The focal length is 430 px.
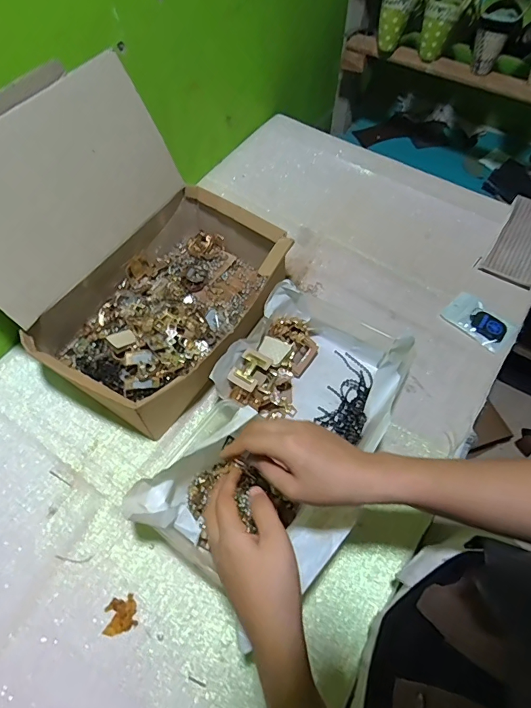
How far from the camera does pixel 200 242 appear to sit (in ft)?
2.29

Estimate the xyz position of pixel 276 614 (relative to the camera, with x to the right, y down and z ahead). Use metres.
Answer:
(0.008, 0.185, 0.307)

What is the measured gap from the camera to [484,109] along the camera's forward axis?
1.03 m

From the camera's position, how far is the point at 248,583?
317 mm

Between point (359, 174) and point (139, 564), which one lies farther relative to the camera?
point (359, 174)

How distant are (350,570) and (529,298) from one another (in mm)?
489

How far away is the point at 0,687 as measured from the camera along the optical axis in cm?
43.0

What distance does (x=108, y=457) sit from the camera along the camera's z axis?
21.49 inches

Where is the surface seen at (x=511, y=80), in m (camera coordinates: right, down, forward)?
(0.421, -0.470, 0.727)

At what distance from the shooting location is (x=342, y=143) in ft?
2.71

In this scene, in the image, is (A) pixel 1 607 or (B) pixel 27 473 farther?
(B) pixel 27 473

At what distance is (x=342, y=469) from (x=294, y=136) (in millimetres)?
717

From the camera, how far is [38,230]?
50.1 cm

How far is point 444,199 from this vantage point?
751mm

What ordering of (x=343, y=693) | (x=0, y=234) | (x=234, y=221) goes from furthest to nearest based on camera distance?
(x=234, y=221)
(x=0, y=234)
(x=343, y=693)

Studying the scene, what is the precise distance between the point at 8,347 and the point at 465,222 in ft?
2.48

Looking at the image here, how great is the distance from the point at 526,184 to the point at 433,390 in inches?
24.98

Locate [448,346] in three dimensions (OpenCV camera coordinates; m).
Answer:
(0.267, -0.013, 0.627)

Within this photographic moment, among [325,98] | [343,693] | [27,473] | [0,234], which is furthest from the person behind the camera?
[325,98]

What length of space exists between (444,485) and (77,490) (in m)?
0.42

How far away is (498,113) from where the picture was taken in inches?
40.35

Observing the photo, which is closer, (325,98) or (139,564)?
(139,564)

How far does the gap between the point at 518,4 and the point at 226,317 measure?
763 mm
